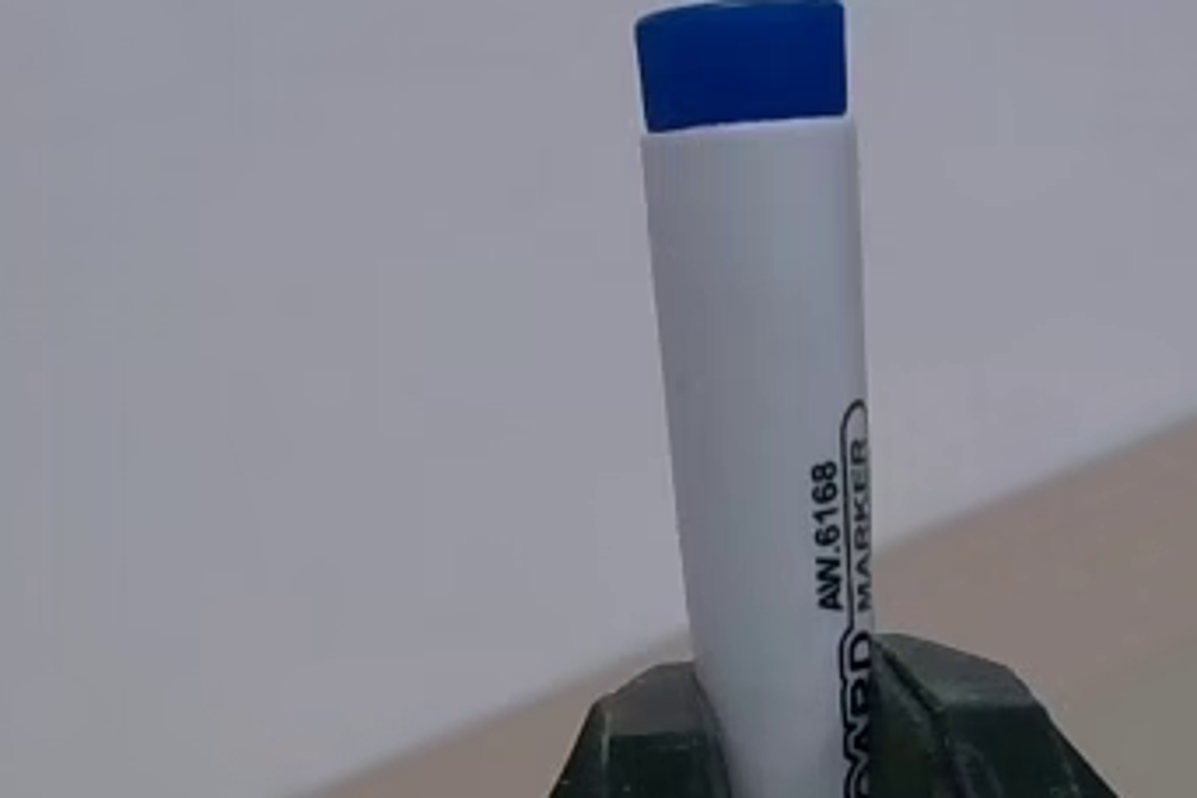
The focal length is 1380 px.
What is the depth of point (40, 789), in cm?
56.1
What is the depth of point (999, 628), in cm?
56.4
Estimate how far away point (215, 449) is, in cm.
55.6
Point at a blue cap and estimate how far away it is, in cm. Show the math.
Pixel: (747, 64)
Opposite edges: (642, 71), (844, 51)
Apparent span = sqrt((844 - 642)^2 + (71 - 51)^2) = 203 px
Physical span: about 1.3 cm
Depth = focal length * physical span / apparent span = 1380 * 1.3 / 203 = 8.8 cm
